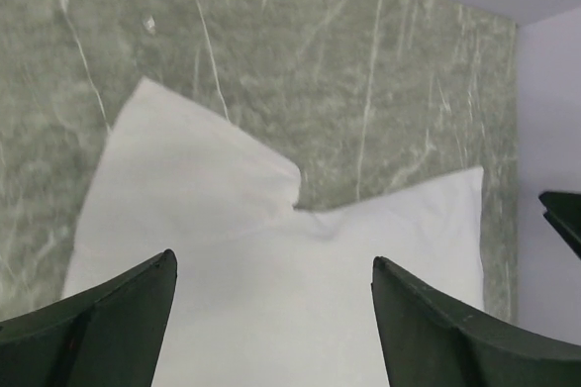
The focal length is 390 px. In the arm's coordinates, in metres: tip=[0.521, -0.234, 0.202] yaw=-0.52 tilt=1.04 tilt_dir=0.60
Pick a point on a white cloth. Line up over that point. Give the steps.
White cloth: pixel (271, 365)
Spot straight below the gripper: (138, 240)
Gap right in the picture ≈ 0.130 m
Gap up in the picture ≈ -0.126 m
Picture right, in the arm's axes = (cos(yaw), sin(yaw)) = (cos(-0.52), sin(-0.52)) = (0.868, -0.497)
Picture up, in the arm's axes = (-sin(yaw), cos(yaw)) = (0.497, 0.868)
Move = gap right × picture right + gap up × picture up = 0.130 × (0.868, -0.497) + (-0.126) × (0.497, 0.868) = (0.050, -0.174) m
Goal = tip + move = (0.521, -0.234) + (0.050, -0.174) = (0.571, -0.408) m
Distance to move = √(0.050² + (-0.174)²) = 0.181 m
Lined up before moving (within 0.02 m)? 0.181 ≥ 0.02, so no
